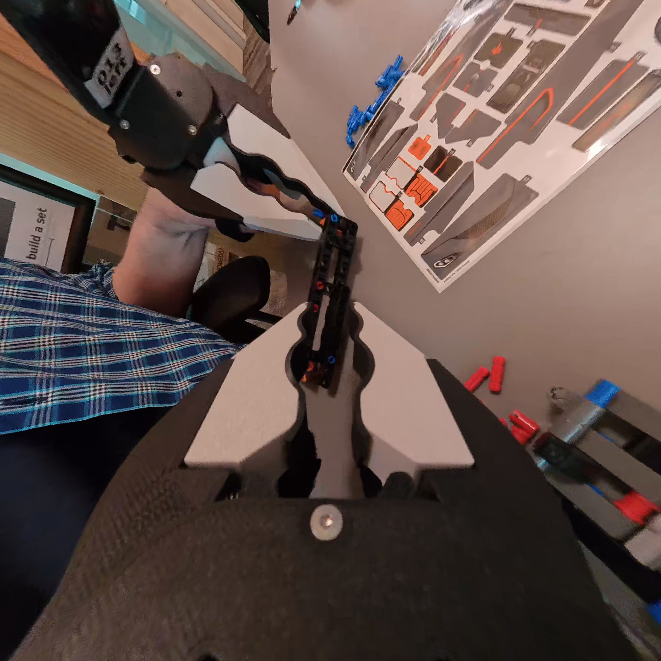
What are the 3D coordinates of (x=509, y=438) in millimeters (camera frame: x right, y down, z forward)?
(44, 27, 69)

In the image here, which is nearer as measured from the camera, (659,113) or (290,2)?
(659,113)

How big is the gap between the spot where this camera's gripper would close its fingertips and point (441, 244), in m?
0.073

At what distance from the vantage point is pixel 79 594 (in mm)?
44

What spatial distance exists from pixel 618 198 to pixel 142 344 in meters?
0.297

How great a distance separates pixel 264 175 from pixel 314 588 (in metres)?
0.247

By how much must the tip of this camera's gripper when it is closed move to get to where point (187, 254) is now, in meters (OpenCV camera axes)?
(-0.159, -0.070, 0.156)

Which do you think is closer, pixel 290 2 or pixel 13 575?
pixel 13 575

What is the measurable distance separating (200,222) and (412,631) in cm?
27.6

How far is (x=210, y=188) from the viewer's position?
0.615 ft

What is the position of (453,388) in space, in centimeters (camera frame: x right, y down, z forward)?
(3.7, 1.7, 8.3)

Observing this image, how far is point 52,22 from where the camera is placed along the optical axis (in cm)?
11.4

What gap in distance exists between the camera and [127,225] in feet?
8.354

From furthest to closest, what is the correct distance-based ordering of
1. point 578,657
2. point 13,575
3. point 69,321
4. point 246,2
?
point 246,2, point 69,321, point 13,575, point 578,657

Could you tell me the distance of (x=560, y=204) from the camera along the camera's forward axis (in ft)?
0.402

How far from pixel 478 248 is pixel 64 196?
2.169 feet

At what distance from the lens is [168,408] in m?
0.213

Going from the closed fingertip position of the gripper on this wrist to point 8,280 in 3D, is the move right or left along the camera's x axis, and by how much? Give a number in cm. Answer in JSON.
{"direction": "left", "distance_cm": 25.2}

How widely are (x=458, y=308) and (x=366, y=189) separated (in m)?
0.126

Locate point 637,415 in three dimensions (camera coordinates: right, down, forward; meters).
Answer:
(0.096, 0.027, 0.087)

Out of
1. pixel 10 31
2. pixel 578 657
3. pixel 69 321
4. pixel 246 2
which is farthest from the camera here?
pixel 246 2

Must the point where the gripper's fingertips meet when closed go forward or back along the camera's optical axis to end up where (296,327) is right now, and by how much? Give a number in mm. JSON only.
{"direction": "back", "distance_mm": 43}

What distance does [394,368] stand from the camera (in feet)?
0.294

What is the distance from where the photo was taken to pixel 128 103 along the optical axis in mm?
179

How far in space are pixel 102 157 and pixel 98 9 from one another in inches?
15.25

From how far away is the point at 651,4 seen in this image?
113mm

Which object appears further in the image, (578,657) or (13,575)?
(13,575)
